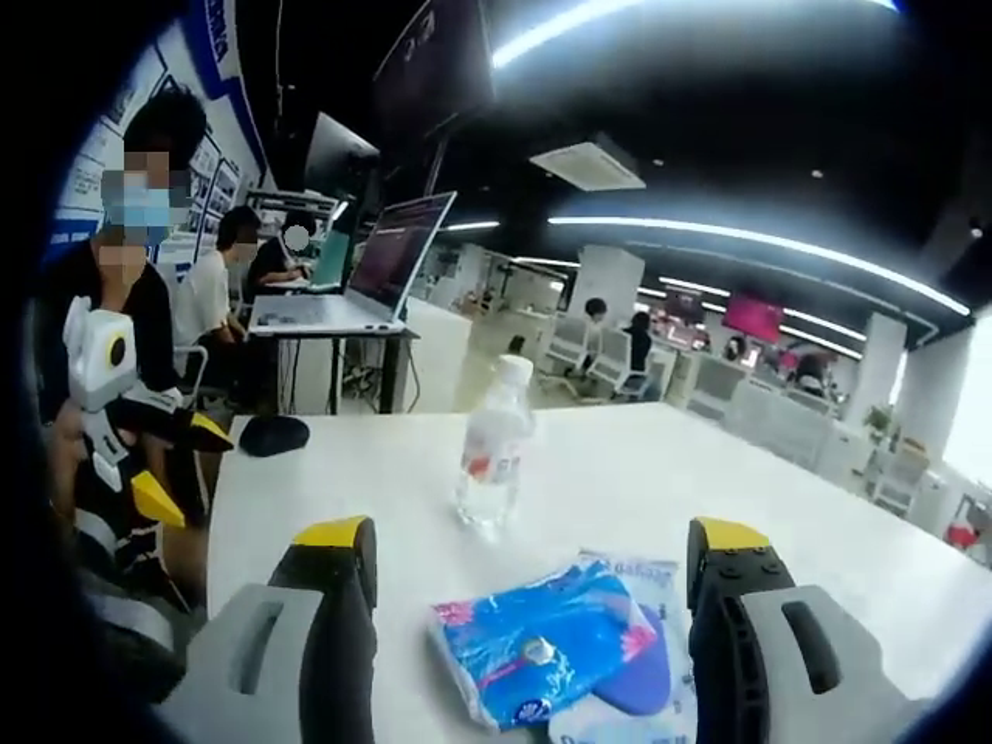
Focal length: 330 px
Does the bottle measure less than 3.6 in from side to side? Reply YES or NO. YES
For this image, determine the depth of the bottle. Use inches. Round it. 11
